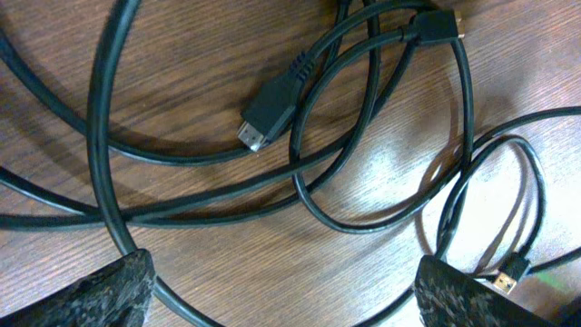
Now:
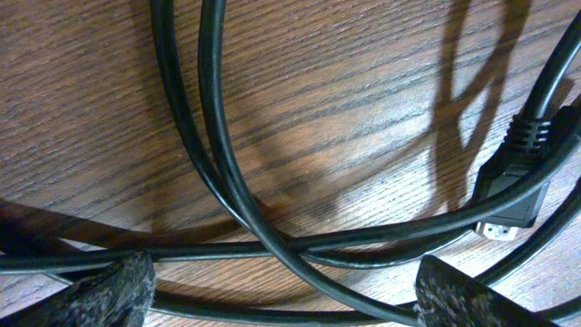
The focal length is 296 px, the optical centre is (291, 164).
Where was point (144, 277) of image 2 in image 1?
on the gripper
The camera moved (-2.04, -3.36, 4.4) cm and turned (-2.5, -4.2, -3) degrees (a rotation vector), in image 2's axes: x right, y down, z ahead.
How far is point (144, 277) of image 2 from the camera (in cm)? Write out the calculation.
Same point in image 1: it moves with the camera, so can't triangulate
Estimated depth ≈ 8.9 cm
